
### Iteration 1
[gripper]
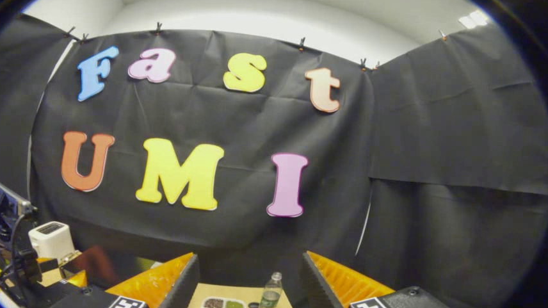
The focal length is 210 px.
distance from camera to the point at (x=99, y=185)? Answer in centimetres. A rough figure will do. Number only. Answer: 62
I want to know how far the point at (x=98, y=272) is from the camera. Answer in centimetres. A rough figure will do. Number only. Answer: 31

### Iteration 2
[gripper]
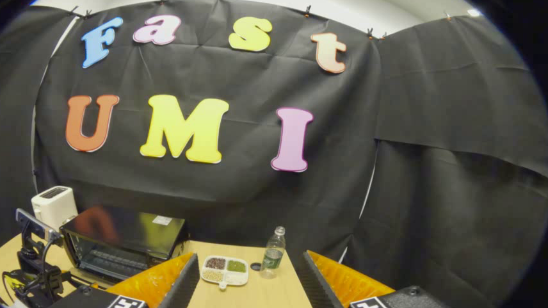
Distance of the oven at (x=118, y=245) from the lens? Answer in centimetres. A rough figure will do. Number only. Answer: 34
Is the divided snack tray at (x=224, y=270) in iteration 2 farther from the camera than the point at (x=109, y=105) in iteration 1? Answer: No.

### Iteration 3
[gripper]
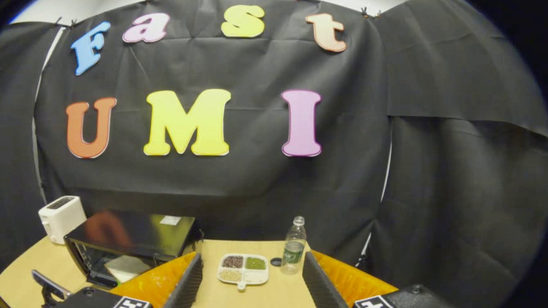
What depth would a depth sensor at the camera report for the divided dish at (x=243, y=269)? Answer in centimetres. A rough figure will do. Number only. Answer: 53
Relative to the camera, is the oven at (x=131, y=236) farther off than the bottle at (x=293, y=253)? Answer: No.
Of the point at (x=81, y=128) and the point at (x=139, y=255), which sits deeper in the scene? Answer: point at (x=81, y=128)
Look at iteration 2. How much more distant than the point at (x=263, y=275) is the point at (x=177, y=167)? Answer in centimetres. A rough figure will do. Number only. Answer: 19
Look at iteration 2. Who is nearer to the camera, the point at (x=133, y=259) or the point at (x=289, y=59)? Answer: point at (x=133, y=259)
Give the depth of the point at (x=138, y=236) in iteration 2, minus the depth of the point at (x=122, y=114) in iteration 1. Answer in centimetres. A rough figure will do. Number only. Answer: -32
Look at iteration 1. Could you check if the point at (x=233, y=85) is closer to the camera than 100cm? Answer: Yes.
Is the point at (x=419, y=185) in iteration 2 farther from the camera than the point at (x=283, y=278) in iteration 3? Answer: Yes.
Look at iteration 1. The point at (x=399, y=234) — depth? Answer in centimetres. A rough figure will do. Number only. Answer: 68
